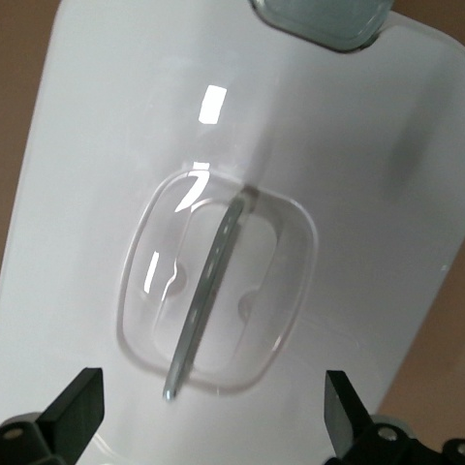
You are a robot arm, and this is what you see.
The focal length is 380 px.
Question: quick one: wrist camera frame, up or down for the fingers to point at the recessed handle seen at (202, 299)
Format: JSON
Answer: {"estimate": "up"}

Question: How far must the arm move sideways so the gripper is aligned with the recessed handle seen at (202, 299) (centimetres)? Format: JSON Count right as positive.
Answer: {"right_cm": -1.4}

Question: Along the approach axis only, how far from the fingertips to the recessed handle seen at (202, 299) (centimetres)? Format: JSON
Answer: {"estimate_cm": 8.3}

